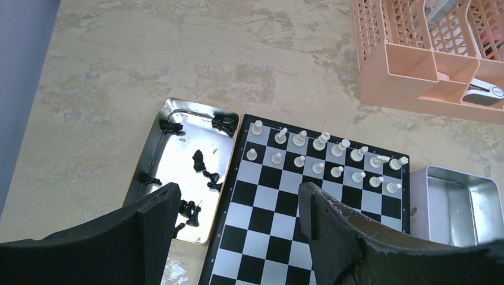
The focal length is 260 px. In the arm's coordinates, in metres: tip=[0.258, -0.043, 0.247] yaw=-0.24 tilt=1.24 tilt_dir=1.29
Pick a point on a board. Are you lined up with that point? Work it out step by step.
Board: at (258, 255)
Going straight down, the gripper lands at: (232, 226)
Error right in the picture ≈ 0.034 m
Error up in the picture ≈ -0.035 m
Picture right, in the arm's axes = (cos(yaw), sin(yaw)) = (cos(-0.24), sin(-0.24)) = (0.971, -0.238)
Picture up, in the arm's axes = (-sin(yaw), cos(yaw)) = (0.238, 0.971)
Move = error right × picture right + error up × picture up = 0.034 × (0.971, -0.238) + (-0.035) × (0.238, 0.971) = (0.025, -0.042) m
New position = tip + move = (0.258, -0.043) + (0.025, -0.042) = (0.283, -0.085) m
Length of the move = √(0.025² + (-0.042)²) = 0.049 m
Lined up (within 0.02 m)? 0.049 ≥ 0.02, so no
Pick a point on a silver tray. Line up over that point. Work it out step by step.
Silver tray: at (165, 161)
Going straight down, the gripper lands at: (232, 226)
Error right in the picture ≈ -0.105 m
Error up in the picture ≈ 0.095 m
Picture right, in the arm's axes = (cos(yaw), sin(yaw)) = (cos(-0.24), sin(-0.24)) = (0.971, -0.238)
Picture up, in the arm's axes = (-sin(yaw), cos(yaw)) = (0.238, 0.971)
Move = error right × picture right + error up × picture up = -0.105 × (0.971, -0.238) + 0.095 × (0.238, 0.971) = (-0.079, 0.117) m
New position = tip + move = (0.258, -0.043) + (-0.079, 0.117) = (0.179, 0.074) m
Length of the move = √((-0.079)² + 0.117²) = 0.141 m
Lined up already (within 0.02 m)? 0.141 ≥ 0.02, so no
